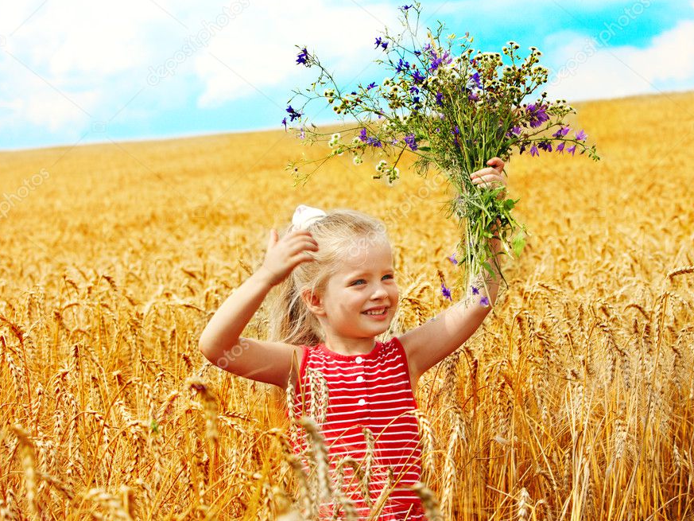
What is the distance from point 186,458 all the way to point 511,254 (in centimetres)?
103

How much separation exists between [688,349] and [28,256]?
805 centimetres

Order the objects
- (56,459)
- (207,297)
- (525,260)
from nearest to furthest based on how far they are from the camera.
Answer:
(56,459)
(207,297)
(525,260)

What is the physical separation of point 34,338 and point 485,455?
7.16ft

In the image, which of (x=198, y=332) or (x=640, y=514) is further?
(x=198, y=332)

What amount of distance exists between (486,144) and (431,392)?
0.86m

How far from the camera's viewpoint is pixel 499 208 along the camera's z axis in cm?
211

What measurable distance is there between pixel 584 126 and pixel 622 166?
1740 cm

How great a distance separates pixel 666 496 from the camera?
2679mm

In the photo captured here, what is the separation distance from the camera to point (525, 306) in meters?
3.63

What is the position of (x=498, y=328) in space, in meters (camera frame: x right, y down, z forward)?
(0.78, 0.35, 3.88)

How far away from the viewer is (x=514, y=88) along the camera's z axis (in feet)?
7.40

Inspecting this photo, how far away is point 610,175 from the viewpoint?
18.5 m

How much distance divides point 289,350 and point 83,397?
112 cm

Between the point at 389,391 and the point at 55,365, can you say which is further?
the point at 55,365

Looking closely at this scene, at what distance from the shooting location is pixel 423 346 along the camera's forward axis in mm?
2268

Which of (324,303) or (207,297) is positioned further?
(207,297)

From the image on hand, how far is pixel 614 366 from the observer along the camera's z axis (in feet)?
9.34

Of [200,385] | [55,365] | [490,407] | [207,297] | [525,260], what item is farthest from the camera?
[525,260]

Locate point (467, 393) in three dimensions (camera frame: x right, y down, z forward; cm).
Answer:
(45, 49, 282)

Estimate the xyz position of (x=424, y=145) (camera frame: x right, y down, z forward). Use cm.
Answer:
(24, -35, 232)

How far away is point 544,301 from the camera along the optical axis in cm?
397

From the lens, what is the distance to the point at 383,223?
2.34m
